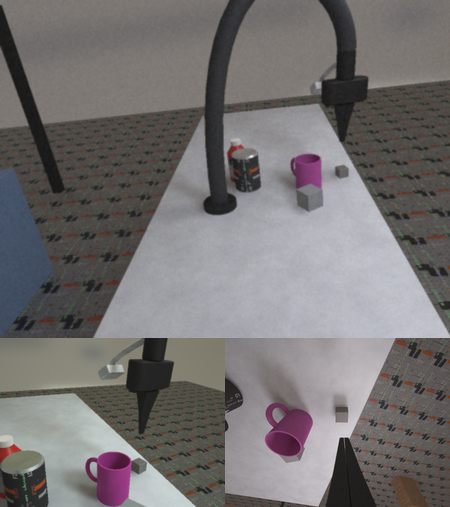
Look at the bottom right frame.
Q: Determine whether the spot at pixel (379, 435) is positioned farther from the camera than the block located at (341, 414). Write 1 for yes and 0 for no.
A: 1
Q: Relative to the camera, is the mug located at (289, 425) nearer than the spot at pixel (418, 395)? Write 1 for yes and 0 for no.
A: 1
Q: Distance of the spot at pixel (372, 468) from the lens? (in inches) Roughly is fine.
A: 71 inches
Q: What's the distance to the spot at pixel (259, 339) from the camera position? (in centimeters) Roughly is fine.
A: 18 centimeters
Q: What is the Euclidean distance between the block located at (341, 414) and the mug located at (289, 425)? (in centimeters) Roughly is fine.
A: 11 centimeters
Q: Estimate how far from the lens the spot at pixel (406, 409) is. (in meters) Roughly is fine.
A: 1.17 meters
